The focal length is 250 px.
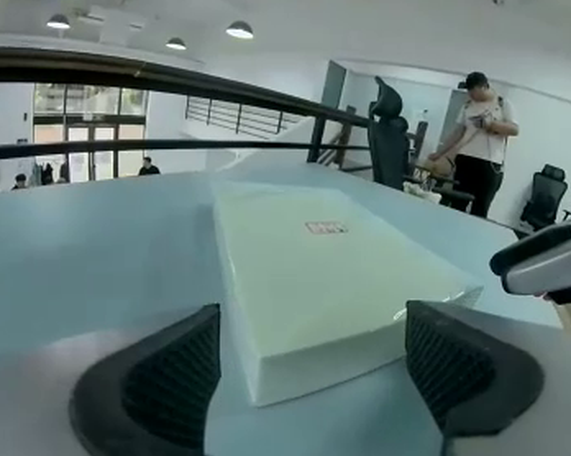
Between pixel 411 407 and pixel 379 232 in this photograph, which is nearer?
pixel 411 407

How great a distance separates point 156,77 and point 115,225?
516mm

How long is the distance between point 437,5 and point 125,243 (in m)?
5.025

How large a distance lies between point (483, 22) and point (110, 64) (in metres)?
4.743

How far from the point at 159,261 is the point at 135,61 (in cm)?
61.3

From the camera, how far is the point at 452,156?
2.014 m

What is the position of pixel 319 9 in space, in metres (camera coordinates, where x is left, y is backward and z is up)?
(-0.562, -3.821, 4.433)

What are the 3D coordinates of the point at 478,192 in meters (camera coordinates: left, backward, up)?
(-1.805, -1.895, 0.283)

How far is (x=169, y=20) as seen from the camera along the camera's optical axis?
487.5 cm

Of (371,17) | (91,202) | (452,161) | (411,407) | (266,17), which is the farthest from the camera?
(266,17)

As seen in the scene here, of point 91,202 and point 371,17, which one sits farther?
point 371,17

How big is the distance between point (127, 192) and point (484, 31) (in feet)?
15.671

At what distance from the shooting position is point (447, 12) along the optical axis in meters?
2.528

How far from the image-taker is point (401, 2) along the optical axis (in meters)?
2.899

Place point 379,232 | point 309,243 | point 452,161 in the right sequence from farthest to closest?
point 452,161
point 379,232
point 309,243

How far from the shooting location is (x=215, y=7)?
456.3cm

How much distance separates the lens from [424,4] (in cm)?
269.1

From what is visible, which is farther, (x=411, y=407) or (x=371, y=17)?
(x=371, y=17)

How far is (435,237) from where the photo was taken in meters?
0.505

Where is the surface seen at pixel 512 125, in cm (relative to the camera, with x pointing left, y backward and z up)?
(-196.8, -149.3, 83.9)

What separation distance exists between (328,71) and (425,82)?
2318mm

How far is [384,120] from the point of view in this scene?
101.9 centimetres

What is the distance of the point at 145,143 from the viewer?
713 mm
